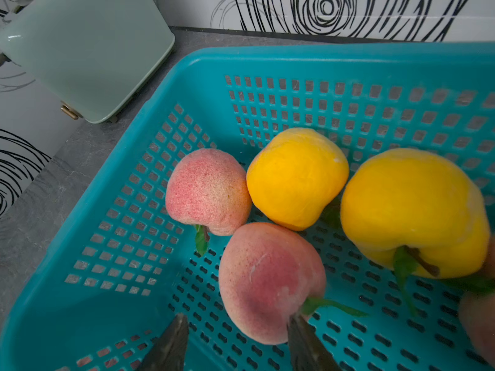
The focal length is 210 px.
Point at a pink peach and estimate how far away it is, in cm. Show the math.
Location: (267, 279)
Edge pixels: (233, 322), (300, 236)
Size in pixels = sqrt((300 - 233)^2 + (322 - 236)^2) = 109 px
Actual size ≈ 6.8 cm
Distance = focal length * actual size / size in pixels = 210 * 6.8 / 109 = 13.1 cm
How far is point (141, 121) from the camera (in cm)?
18.1
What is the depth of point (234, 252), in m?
0.138
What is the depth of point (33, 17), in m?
0.273
